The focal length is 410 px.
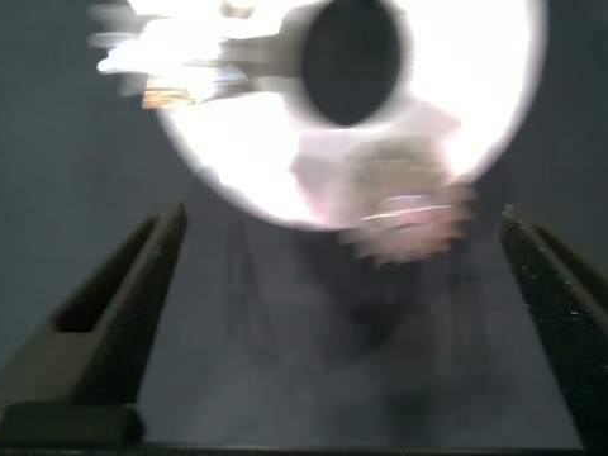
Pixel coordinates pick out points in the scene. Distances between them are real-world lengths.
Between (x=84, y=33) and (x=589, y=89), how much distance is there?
0.647ft

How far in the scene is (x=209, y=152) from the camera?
16.5cm

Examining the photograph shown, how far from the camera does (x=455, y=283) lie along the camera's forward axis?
0.651 feet

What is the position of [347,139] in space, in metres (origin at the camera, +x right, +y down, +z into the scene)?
(0.018, -0.035, 0.164)

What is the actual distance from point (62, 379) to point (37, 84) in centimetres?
13.7

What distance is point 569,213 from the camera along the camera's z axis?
0.604 ft

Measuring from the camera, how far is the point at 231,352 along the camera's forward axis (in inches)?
8.40

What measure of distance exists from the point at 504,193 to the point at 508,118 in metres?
0.033

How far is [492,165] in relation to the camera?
0.570ft

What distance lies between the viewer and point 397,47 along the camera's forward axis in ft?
0.505

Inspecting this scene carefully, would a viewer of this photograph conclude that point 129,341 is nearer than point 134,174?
Yes

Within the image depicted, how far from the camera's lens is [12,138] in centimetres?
16.6

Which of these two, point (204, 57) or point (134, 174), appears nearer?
point (204, 57)

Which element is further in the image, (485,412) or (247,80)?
(485,412)

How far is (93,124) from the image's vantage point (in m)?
0.165

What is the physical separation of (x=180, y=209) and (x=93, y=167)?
80mm

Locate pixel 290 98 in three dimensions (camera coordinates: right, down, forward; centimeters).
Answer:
(-0.5, -5.0, 15.8)

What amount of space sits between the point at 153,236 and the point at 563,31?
164 mm

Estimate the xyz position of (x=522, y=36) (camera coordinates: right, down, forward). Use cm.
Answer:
(8.1, -7.1, 15.0)

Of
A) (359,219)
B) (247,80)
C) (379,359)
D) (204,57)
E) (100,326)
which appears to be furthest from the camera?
(379,359)

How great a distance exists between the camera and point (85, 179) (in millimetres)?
173

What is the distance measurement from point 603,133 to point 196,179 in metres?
0.172

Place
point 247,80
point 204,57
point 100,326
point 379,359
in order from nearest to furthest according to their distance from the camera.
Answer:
point 100,326
point 204,57
point 247,80
point 379,359
